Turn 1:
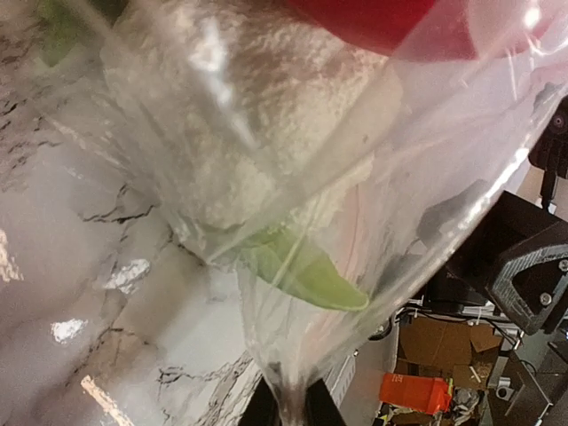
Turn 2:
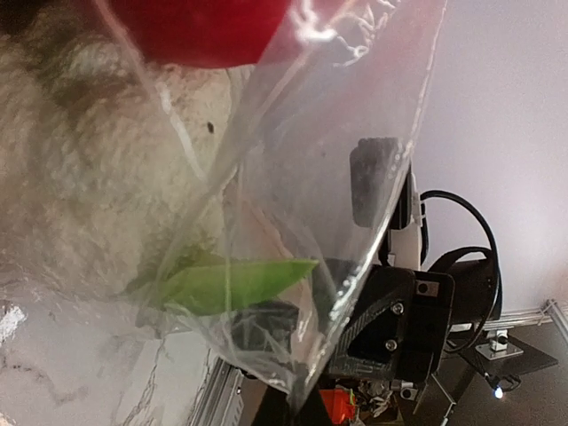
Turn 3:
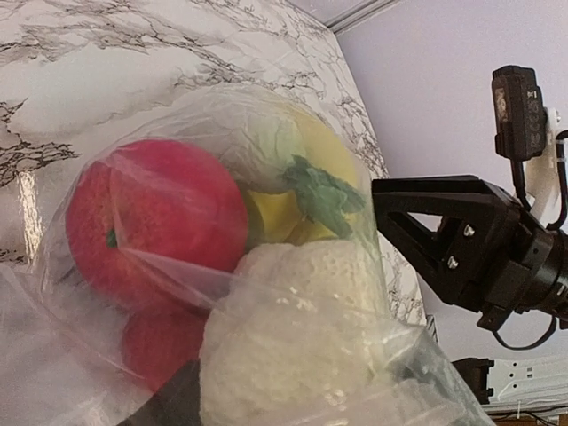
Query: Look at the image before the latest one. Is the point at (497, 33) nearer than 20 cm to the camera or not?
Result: no
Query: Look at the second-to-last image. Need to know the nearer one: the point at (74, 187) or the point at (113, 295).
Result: point at (74, 187)
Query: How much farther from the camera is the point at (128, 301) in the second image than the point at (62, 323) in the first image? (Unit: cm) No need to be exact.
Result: 6
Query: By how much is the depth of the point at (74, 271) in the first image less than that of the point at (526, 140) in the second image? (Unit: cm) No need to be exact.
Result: 36
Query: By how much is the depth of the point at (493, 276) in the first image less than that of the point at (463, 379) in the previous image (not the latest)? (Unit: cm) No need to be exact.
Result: 293
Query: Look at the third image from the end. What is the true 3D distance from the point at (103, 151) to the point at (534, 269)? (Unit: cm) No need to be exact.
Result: 20
